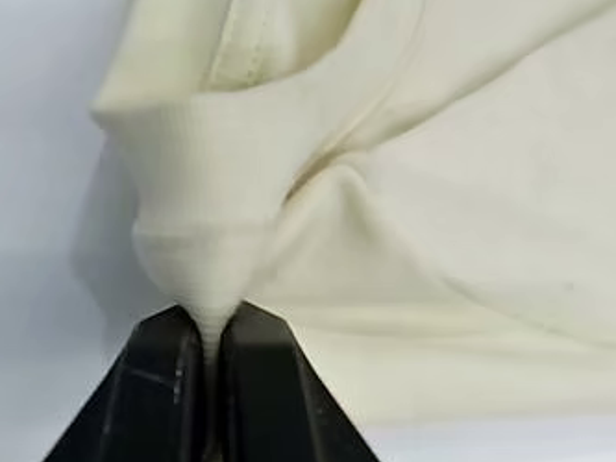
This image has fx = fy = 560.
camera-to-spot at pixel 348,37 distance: 4 inches
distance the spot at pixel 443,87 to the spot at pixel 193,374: 3 inches
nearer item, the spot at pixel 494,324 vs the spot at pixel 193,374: the spot at pixel 193,374
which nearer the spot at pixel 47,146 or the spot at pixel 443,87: the spot at pixel 47,146
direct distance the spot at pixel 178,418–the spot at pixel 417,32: 3 inches
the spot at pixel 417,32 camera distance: 5 inches
